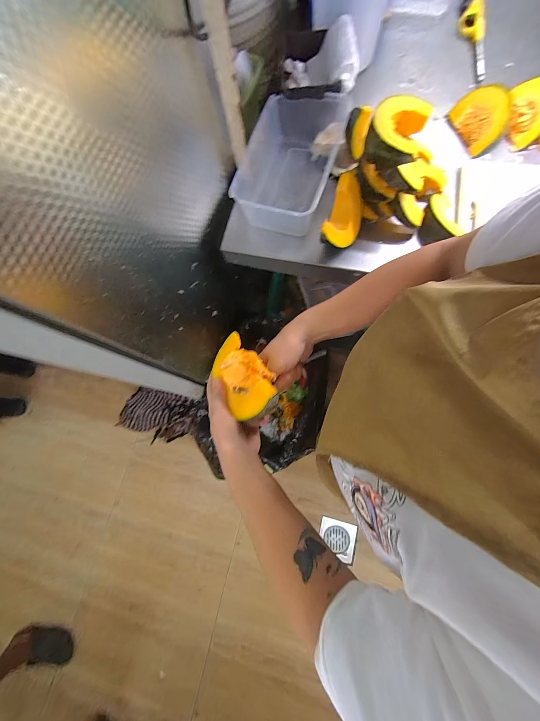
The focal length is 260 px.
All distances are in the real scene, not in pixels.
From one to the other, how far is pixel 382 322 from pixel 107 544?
5.056 ft

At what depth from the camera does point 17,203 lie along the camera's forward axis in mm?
526

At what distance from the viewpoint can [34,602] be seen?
1158 mm

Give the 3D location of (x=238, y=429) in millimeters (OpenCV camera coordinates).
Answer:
(-41, 89, 342)

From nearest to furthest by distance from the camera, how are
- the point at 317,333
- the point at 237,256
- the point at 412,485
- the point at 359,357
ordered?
1. the point at 412,485
2. the point at 359,357
3. the point at 317,333
4. the point at 237,256

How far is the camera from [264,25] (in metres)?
0.743

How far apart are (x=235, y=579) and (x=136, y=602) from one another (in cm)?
42.7

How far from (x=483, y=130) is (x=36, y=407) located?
6.693ft

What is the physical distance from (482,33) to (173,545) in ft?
6.362

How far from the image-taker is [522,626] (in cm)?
11.6

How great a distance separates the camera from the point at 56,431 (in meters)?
1.410

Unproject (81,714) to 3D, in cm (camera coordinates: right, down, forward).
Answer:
(-73.6, 137.8, 102.6)

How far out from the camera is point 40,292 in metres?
0.562

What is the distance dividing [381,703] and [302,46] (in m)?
0.983

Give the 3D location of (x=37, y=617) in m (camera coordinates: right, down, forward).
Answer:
(-0.991, 1.097, 1.124)

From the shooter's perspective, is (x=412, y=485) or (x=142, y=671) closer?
(x=412, y=485)

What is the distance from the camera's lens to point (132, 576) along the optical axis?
1.142m

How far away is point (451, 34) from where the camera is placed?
2.082 ft

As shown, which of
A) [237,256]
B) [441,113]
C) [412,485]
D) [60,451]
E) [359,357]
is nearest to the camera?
[412,485]

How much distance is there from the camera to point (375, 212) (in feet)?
1.622

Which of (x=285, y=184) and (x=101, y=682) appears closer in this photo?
(x=285, y=184)

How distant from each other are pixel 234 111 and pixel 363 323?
0.410 meters
